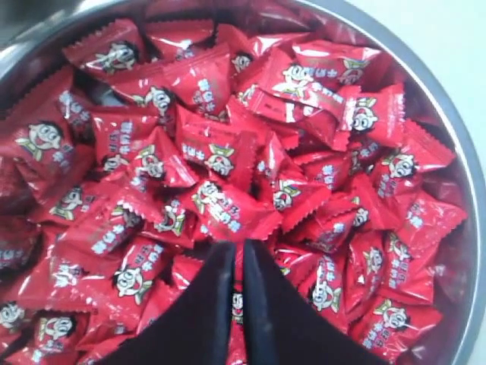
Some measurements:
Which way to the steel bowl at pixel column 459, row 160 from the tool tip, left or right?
Right
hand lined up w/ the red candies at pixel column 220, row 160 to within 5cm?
Yes
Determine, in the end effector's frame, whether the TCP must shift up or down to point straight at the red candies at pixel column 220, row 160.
Up
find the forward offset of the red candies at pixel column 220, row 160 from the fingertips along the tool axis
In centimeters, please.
About 4.5cm
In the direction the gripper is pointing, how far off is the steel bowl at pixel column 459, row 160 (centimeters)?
About 5.2cm
